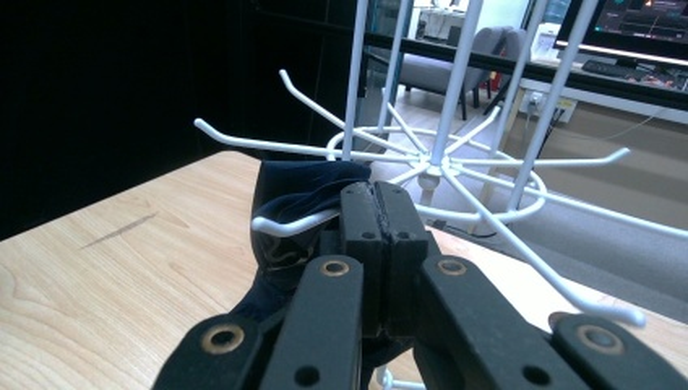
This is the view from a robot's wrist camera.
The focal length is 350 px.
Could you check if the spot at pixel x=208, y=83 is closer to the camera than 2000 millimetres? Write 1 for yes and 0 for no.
1
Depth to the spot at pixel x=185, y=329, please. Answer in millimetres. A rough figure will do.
305
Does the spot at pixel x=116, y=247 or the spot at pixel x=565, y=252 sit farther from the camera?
spot at pixel x=565, y=252
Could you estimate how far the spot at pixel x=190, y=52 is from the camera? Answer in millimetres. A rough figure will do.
1189
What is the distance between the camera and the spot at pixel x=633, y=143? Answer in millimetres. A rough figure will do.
1191
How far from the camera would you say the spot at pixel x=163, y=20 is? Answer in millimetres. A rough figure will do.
1071
